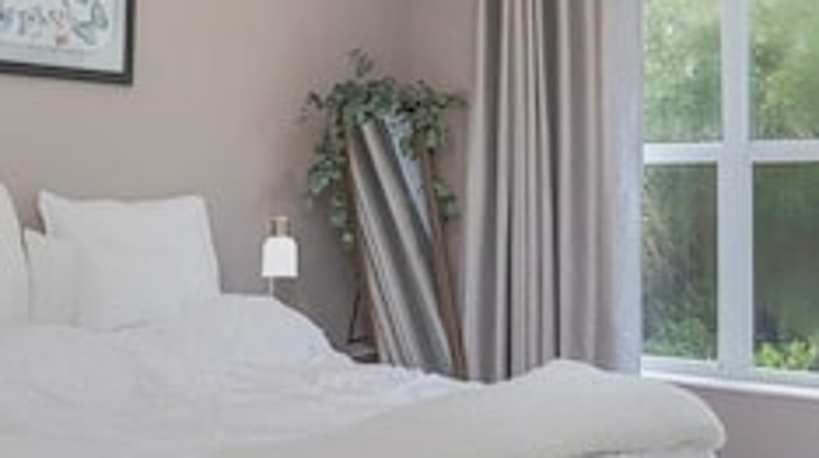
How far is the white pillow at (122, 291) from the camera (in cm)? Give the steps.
Edges: (72, 284), (178, 284)
Actual span ≈ 32.6 cm
Apparent span = 178 - 72 = 106 px
Focal length ≈ 1130 px
Depth = focal length × actual span / apparent span = 1130 × 32.6 / 106 = 347.5 cm
